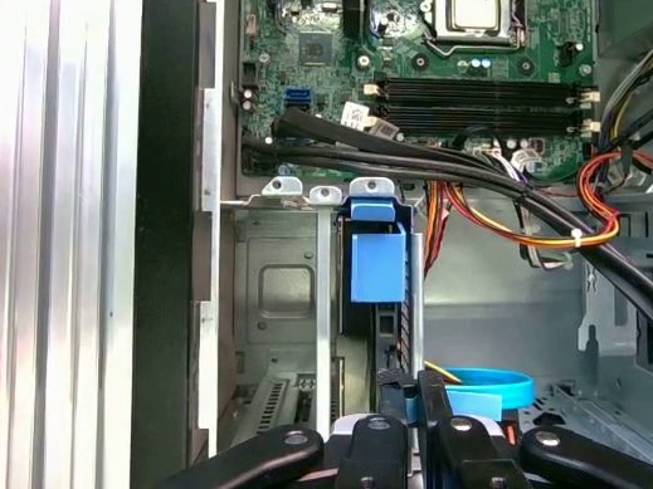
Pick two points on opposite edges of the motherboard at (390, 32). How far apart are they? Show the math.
Actual size ≈ 24.4 cm
Opposite edges: (243, 32), (593, 32)
Size in the image = 593 - 243 = 350 px
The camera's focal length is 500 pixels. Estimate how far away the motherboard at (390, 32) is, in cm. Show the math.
Distance from the camera = focal length × actual size / size in the image = 500 × 24.4 / 350 = 34.9 cm
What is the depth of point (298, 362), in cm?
33.4
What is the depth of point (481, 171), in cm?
27.5
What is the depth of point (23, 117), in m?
0.331
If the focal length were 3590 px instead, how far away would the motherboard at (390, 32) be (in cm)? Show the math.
Distance from the camera = focal length × actual size / size in the image = 3590 × 24.4 / 350 = 250.3 cm
